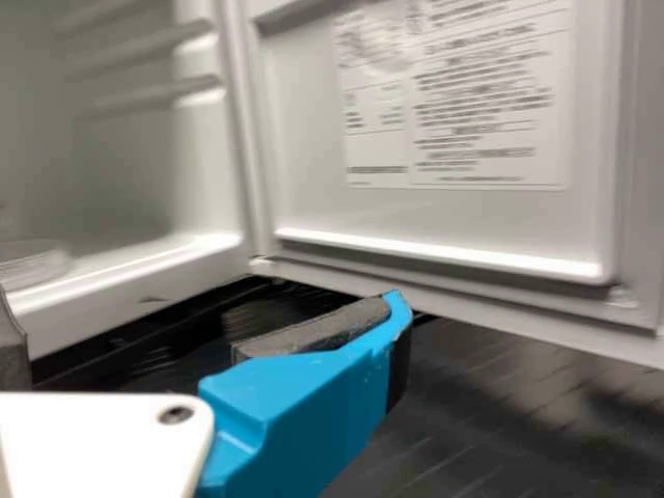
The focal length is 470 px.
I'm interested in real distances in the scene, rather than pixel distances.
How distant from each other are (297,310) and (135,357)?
0.152 meters

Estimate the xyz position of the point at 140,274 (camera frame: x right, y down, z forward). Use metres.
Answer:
(-0.145, 0.023, 0.362)

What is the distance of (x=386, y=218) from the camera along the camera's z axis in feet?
1.069

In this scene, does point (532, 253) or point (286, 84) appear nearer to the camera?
point (532, 253)

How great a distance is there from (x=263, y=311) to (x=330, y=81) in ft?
0.736

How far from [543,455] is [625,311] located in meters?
0.077

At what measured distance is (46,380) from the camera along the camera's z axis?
0.304 meters

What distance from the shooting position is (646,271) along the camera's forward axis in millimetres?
206

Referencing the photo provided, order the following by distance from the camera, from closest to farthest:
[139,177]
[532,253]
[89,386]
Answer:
[532,253], [89,386], [139,177]

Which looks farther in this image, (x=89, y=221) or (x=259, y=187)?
(x=89, y=221)

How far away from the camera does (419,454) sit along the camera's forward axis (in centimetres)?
23.0

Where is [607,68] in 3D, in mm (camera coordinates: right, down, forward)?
(123, -78, 206)

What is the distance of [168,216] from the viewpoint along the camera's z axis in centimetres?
49.9

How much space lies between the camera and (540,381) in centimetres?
28.1

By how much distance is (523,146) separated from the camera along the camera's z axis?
0.798 feet

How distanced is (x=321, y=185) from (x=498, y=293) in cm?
16.1

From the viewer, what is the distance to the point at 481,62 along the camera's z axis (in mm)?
250

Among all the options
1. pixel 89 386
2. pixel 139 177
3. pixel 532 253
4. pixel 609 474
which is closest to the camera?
pixel 609 474

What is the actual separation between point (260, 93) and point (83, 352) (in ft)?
0.786

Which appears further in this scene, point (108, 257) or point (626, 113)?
point (108, 257)

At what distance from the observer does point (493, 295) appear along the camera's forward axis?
273mm

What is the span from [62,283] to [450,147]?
28.5 centimetres

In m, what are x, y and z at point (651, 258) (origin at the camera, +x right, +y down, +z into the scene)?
(0.140, 0.006, 0.204)
